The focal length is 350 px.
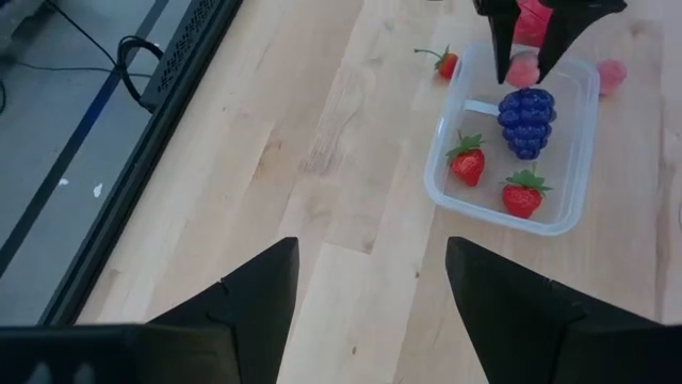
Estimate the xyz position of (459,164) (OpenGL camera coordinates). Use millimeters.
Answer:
(106, 28, -314)

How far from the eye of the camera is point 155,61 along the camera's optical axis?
1.528 metres

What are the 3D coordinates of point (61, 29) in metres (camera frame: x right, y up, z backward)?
(-1.408, 0.830, -1.701)

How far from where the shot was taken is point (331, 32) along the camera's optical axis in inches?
16.51

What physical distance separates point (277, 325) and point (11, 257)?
1.774 m

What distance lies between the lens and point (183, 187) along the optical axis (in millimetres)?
368

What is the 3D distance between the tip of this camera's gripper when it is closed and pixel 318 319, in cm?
22.1

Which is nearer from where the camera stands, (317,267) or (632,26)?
(317,267)

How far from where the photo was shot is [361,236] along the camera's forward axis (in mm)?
329

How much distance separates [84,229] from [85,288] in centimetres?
122.8

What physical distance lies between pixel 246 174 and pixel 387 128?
0.514ft

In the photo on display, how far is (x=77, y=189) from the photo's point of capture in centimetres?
138.1

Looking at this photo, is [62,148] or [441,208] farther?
[62,148]

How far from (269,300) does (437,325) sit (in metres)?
0.255

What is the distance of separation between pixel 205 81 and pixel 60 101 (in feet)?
5.304

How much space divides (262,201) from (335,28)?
0.233m

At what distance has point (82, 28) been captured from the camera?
170.7 cm

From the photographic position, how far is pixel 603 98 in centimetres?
34.9

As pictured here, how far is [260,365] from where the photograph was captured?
0.237ft

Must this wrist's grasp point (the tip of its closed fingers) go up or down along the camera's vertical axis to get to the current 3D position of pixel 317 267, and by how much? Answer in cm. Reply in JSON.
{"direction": "down", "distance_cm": 4.8}

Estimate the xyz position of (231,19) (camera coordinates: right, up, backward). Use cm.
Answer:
(-14.4, 22.6, -43.9)

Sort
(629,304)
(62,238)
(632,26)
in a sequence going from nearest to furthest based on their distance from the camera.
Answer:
1. (629,304)
2. (632,26)
3. (62,238)

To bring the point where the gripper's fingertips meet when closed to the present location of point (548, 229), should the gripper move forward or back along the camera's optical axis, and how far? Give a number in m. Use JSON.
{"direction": "forward", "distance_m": 0.153}

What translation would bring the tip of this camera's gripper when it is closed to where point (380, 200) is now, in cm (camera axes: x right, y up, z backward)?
(2.6, 1.5, -23.0)

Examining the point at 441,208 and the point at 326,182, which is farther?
the point at 326,182

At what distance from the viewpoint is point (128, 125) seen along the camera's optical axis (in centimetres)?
145.9

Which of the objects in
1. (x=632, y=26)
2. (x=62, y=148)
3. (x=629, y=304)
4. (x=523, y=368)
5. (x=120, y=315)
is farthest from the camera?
(x=62, y=148)
